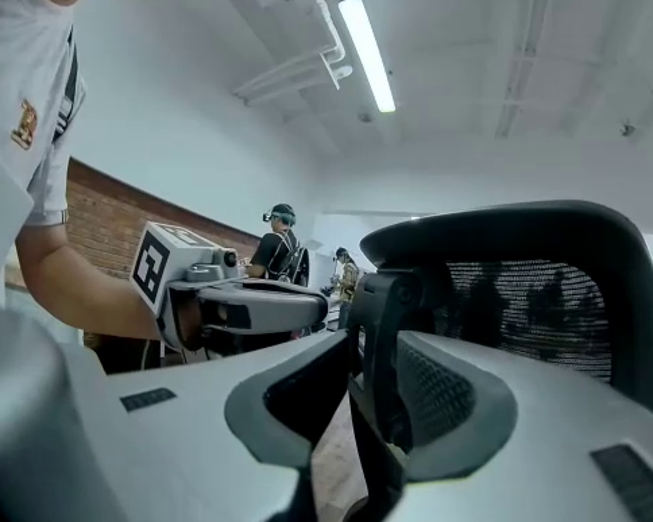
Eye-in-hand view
**Distance of the surface at x=494, y=200 from the lens? Round it.**
Approximately 264 centimeters

**Distance of the surface at x=337, y=229 from the lens? Round it.**
Approximately 428 centimeters

**Distance of the surface at x=449, y=192 from the lens? Round it.**
Approximately 300 centimeters

